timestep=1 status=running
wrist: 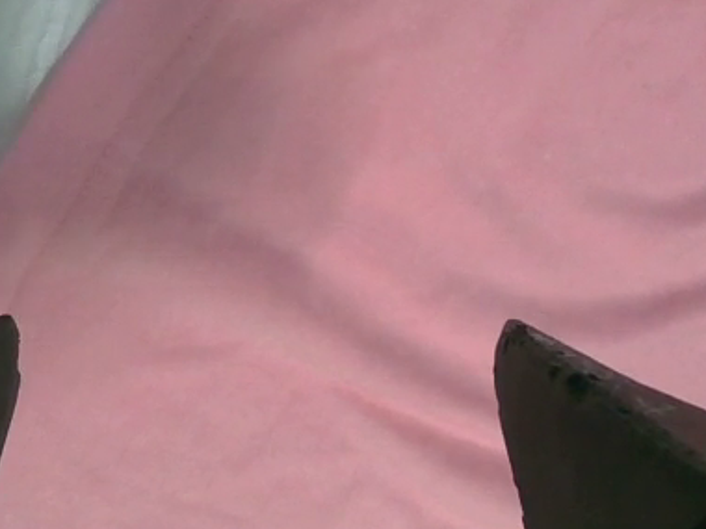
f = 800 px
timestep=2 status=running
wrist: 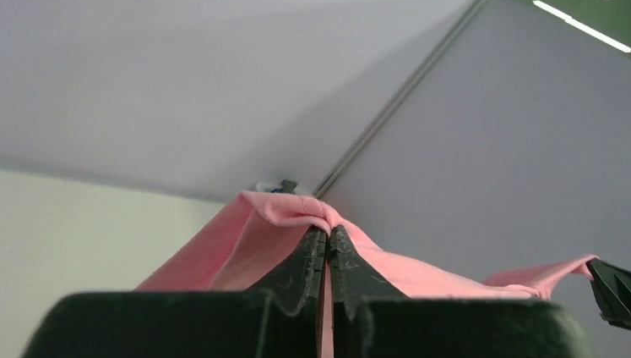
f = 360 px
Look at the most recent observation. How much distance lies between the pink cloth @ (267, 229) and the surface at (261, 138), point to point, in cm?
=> Estimated: 87.2cm.
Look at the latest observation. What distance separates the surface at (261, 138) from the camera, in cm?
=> Looks like 101.4cm.
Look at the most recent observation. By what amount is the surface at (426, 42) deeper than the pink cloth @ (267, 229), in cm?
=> 87.4cm behind.
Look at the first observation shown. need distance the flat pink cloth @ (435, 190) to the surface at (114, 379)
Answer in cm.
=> Close to 9.2cm.
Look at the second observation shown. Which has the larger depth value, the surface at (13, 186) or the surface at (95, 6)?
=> That's the surface at (13, 186).
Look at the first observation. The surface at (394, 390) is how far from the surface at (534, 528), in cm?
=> Best guess: 9.4cm.
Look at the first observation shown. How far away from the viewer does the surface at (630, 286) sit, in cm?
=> The camera is 25.6cm from the surface at (630, 286).
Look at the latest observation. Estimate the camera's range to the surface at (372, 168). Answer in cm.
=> Close to 117.1cm.
